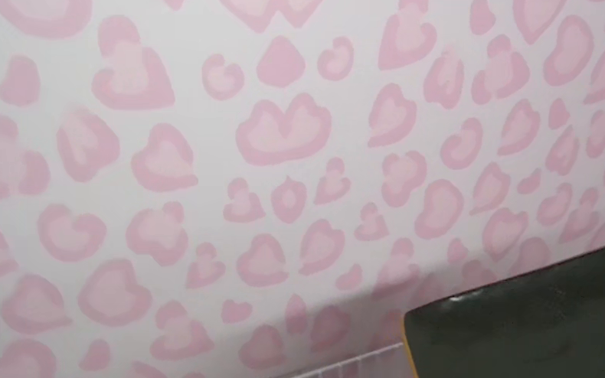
Tell me: the surface at 428,351 or the surface at 382,307, which is nearer the camera?
Answer:
surface at 428,351
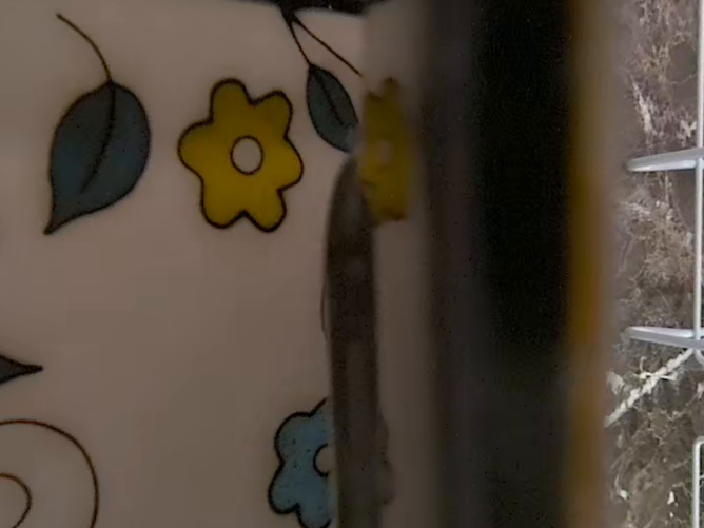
Tell me: the surface at 234,441 or the surface at 680,116, which is nearer the camera?
Answer:
surface at 234,441
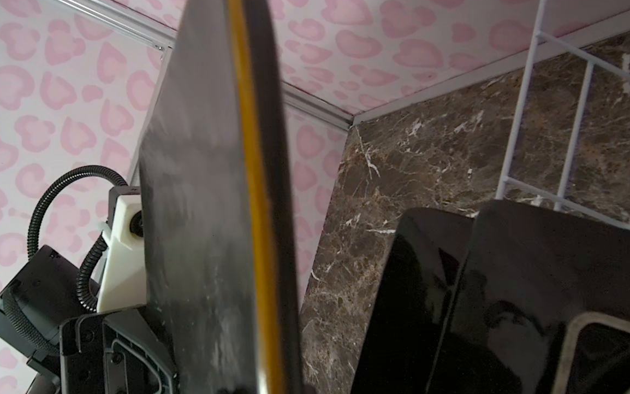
Tell me: the surface at 478,388 or the surface at 75,212, which is nearer the camera?
Answer:
surface at 478,388
